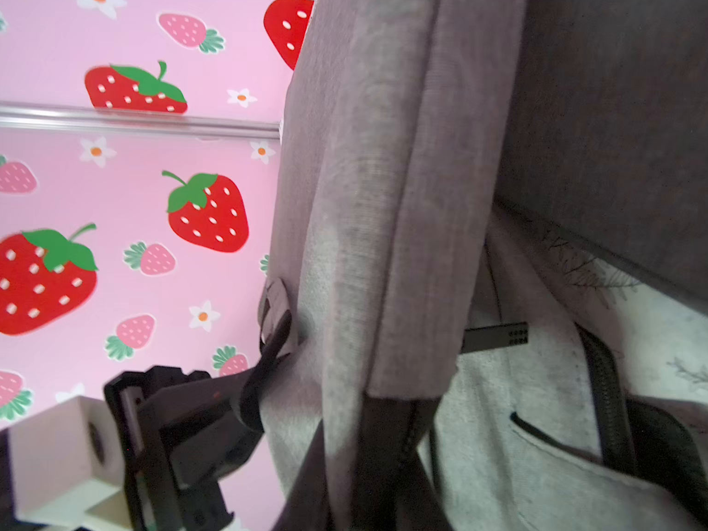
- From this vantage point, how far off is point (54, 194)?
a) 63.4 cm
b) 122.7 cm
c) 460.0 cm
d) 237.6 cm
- a
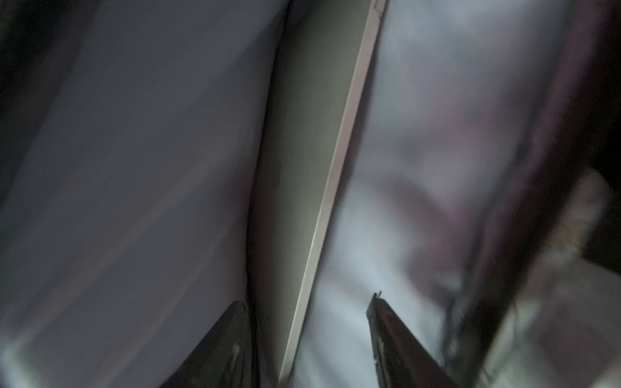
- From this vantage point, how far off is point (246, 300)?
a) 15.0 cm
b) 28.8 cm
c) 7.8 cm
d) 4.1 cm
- a
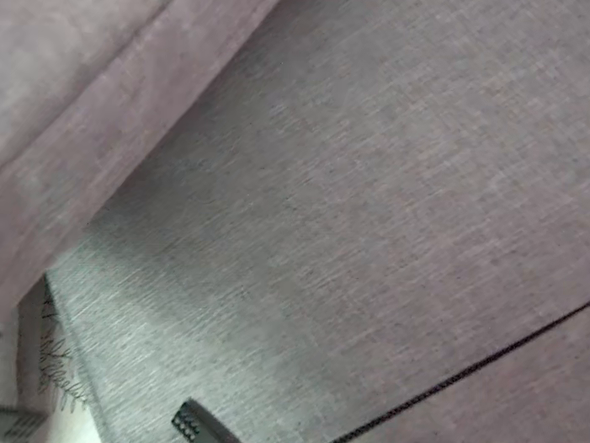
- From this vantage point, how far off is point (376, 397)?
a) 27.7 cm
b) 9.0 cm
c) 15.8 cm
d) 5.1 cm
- c
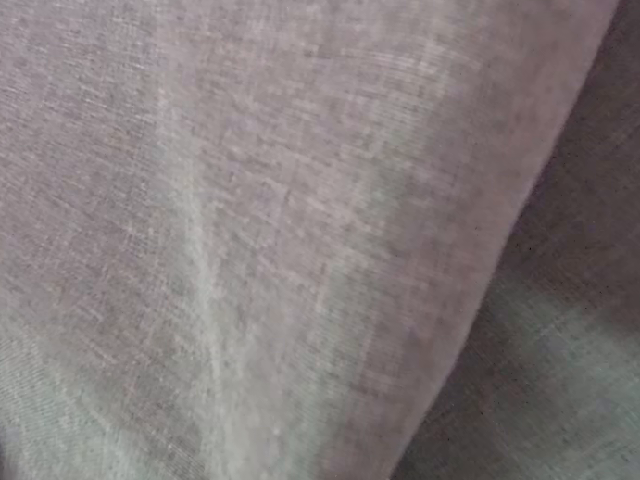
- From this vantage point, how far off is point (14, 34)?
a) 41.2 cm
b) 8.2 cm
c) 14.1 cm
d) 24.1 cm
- c
